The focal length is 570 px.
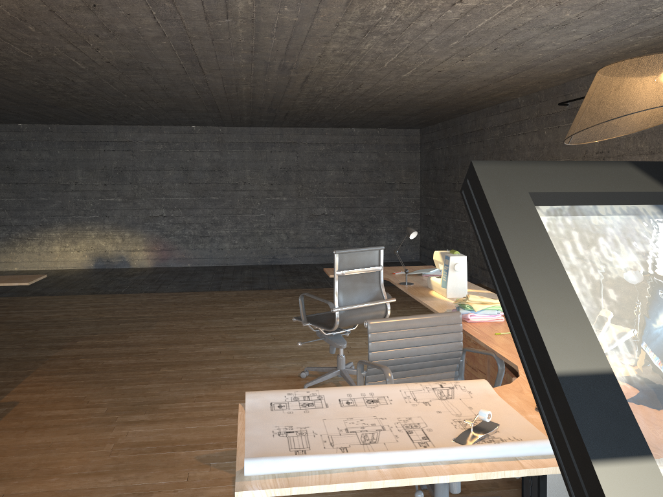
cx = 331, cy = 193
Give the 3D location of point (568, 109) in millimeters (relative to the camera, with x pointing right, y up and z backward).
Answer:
(2479, 873, -5987)

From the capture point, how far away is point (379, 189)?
36.4 feet

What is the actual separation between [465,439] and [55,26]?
11.9 ft

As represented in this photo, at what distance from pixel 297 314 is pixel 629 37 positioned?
4.17 m

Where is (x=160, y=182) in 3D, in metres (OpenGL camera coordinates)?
(-3.14, 0.20, -10.49)

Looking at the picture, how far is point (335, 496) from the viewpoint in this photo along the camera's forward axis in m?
2.66

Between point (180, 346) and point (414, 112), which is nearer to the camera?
point (180, 346)

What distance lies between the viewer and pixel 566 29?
12.9ft

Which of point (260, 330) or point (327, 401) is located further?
point (260, 330)

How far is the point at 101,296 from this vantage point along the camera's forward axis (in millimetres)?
7374

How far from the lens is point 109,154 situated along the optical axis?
10354mm

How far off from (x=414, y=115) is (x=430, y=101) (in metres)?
1.49

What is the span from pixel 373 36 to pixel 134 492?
316cm

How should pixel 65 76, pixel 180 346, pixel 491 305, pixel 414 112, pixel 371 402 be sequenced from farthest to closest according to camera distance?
pixel 414 112, pixel 65 76, pixel 180 346, pixel 491 305, pixel 371 402

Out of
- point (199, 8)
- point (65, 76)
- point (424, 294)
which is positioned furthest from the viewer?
point (65, 76)

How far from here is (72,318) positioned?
617 centimetres

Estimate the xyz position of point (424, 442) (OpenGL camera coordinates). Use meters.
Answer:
(0.26, -0.69, -1.59)

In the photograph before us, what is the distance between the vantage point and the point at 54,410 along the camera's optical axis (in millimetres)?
3673

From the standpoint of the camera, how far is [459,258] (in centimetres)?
359

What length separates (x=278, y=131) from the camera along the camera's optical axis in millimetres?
10782

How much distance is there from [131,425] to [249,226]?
24.1 ft

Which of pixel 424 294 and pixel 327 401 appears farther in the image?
pixel 424 294

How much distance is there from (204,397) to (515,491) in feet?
6.91
